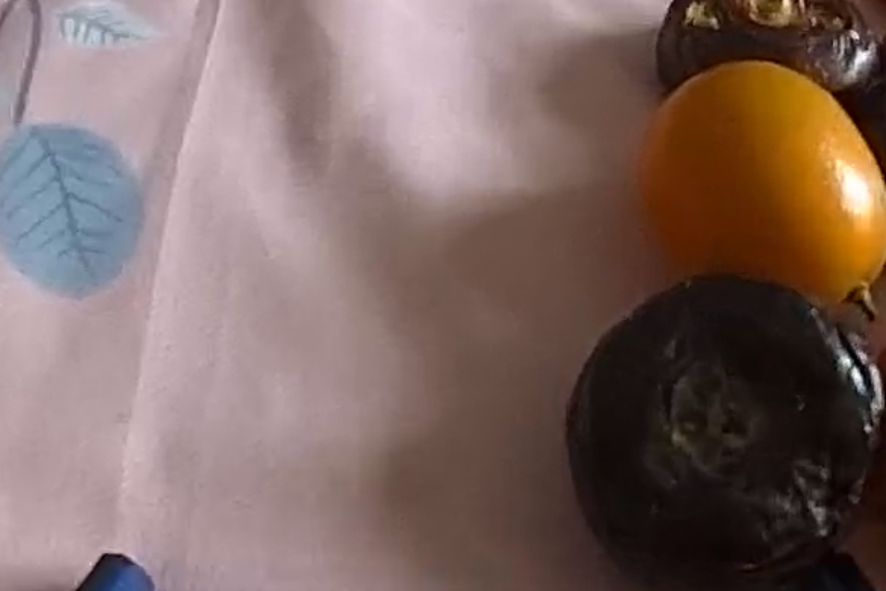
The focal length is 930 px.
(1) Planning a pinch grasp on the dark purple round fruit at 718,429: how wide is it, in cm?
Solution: 3.8 centimeters
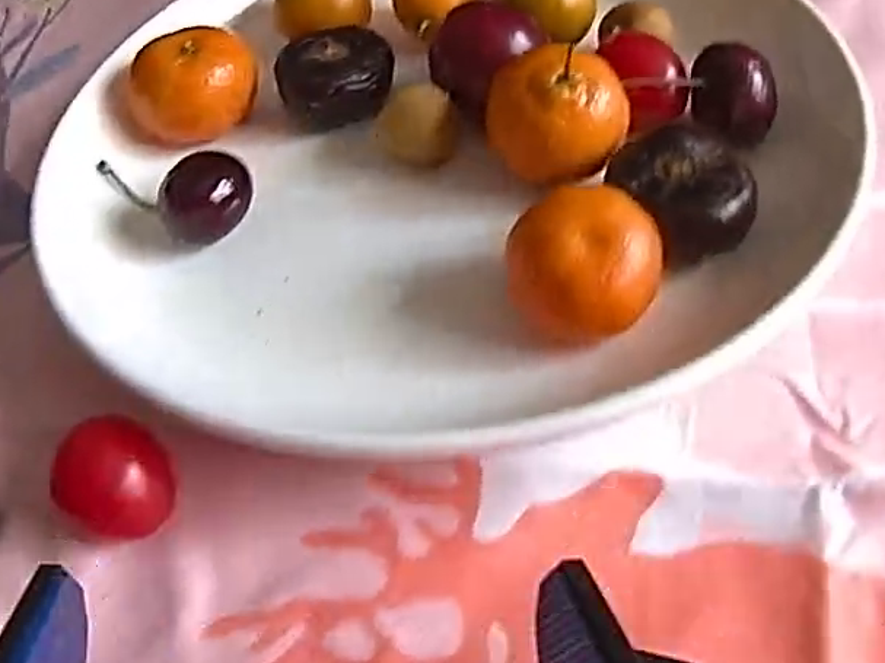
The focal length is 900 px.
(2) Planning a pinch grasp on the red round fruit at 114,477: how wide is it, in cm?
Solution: 3.1 centimeters
